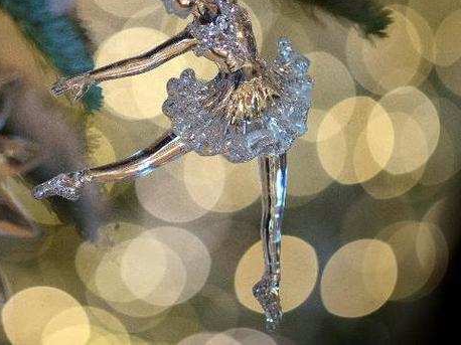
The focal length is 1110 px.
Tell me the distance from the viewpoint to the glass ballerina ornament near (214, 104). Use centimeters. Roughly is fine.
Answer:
Approx. 36 cm.
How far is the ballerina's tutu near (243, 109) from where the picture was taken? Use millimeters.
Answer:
Approx. 354 mm.
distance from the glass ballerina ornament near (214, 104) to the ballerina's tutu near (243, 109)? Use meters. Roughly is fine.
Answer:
Approx. 0.01 m.
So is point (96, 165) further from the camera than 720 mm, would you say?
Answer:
No.
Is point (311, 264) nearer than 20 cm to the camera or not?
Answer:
No.
